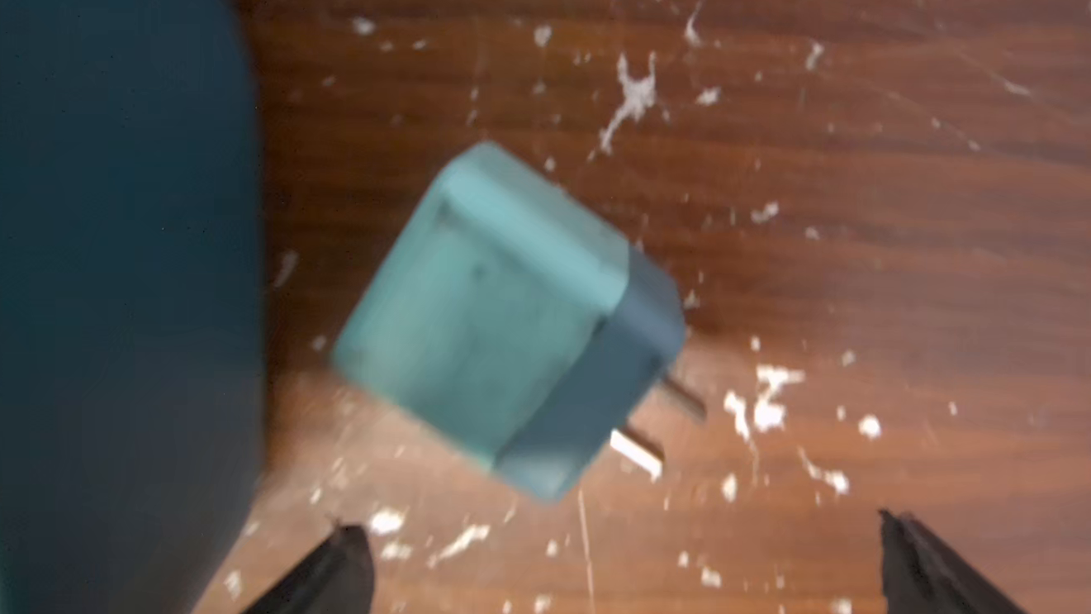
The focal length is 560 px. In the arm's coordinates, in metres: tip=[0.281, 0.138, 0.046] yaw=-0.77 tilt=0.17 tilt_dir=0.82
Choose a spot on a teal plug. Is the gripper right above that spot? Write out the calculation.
Teal plug: at (511, 320)
Going straight down, the gripper lands at: (619, 437)
Offset right in the picture ≈ -0.018 m
Offset up in the picture ≈ 0.040 m
Picture right, in the arm's axes = (cos(yaw), sin(yaw)) = (cos(-0.77), sin(-0.77)) = (0.718, -0.696)
Picture up, in the arm's axes = (-sin(yaw), cos(yaw)) = (0.696, 0.718)
Move = offset right × picture right + offset up × picture up = -0.018 × (0.718, -0.696) + 0.040 × (0.696, 0.718) = (0.015, 0.041) m
Goal = tip + move = (0.281, 0.138) + (0.015, 0.041) = (0.296, 0.179) m
Length of the move = √(0.015² + 0.041²) = 0.044 m
Lined up (within 0.02 m)? 0.044 ≥ 0.02, so no
